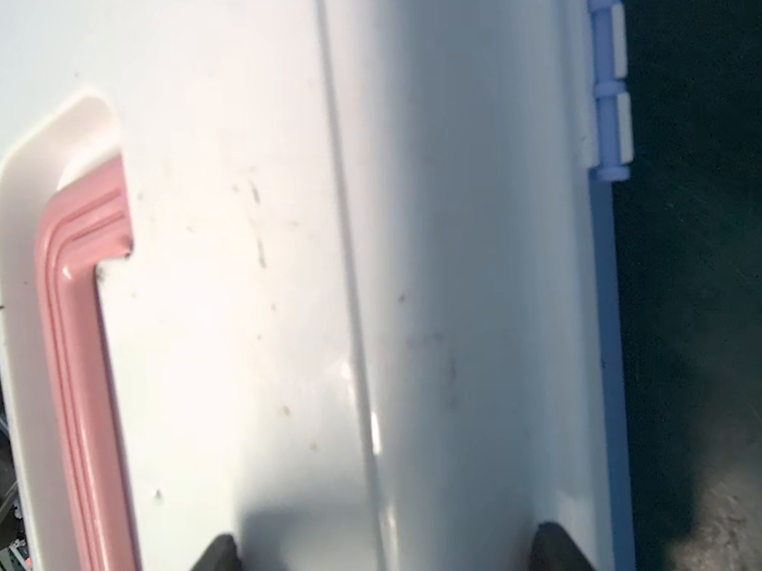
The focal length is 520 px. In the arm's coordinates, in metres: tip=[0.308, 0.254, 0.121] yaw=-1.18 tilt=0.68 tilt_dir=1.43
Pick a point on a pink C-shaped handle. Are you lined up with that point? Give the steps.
Pink C-shaped handle: at (88, 412)
Going straight down, the gripper lands at: (367, 569)
Offset right in the image ≈ -0.072 m
Offset up in the image ≈ 0.016 m
Image right, in the arm's axes = (cos(yaw), sin(yaw)) = (cos(-1.18), sin(-1.18)) = (0.381, -0.925)
Image up, in the arm's axes = (-sin(yaw), cos(yaw)) = (0.925, 0.381)
Move = offset right × image right + offset up × image up = -0.072 × (0.381, -0.925) + 0.016 × (0.925, 0.381) = (-0.013, 0.073) m
New position = tip + move = (0.308, 0.254) + (-0.013, 0.073) = (0.295, 0.327) m
Distance to move = √((-0.013)² + 0.073²) = 0.074 m
Lined up (within 0.02 m)? 0.074 ≥ 0.02, so no
